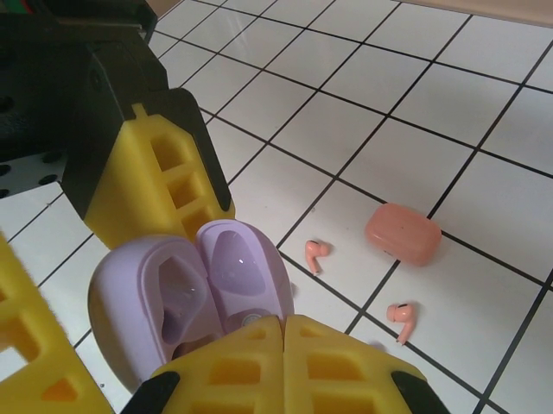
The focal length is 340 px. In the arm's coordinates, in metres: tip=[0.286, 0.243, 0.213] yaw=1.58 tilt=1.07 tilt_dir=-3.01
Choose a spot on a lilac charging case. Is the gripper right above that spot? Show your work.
Lilac charging case: at (168, 295)
Where the gripper would land: (283, 336)
Offset right in the image ≈ -0.025 m
Offset up in the image ≈ 0.005 m
Image right, in the arm's axes = (cos(yaw), sin(yaw)) = (cos(1.58), sin(1.58)) = (-0.009, 1.000)
Image up, in the arm's axes = (-sin(yaw), cos(yaw)) = (-1.000, -0.009)
Move = offset right * image right + offset up * image up = -0.025 * (-0.009, 1.000) + 0.005 * (-1.000, -0.009) = (-0.005, -0.025) m
New position = tip + move = (0.286, 0.243) + (-0.005, -0.025) = (0.281, 0.218) m
Distance to move = sqrt((-0.005)^2 + (-0.025)^2) = 0.025 m
Lined up (within 0.02 m)? 0.025 >= 0.02, so no
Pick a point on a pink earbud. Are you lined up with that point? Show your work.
Pink earbud: at (403, 314)
Where the gripper would land: (283, 336)
Offset right in the image ≈ 0.054 m
Offset up in the image ≈ 0.058 m
Image right, in the arm's axes = (cos(yaw), sin(yaw)) = (cos(1.58), sin(1.58)) = (-0.009, 1.000)
Image up, in the arm's axes = (-sin(yaw), cos(yaw)) = (-1.000, -0.009)
Move = offset right * image right + offset up * image up = 0.054 * (-0.009, 1.000) + 0.058 * (-1.000, -0.009) = (-0.058, 0.053) m
New position = tip + move = (0.286, 0.243) + (-0.058, 0.053) = (0.228, 0.296) m
Distance to move = sqrt((-0.058)^2 + 0.053^2) = 0.079 m
Lined up (within 0.02 m)? 0.079 >= 0.02, so no
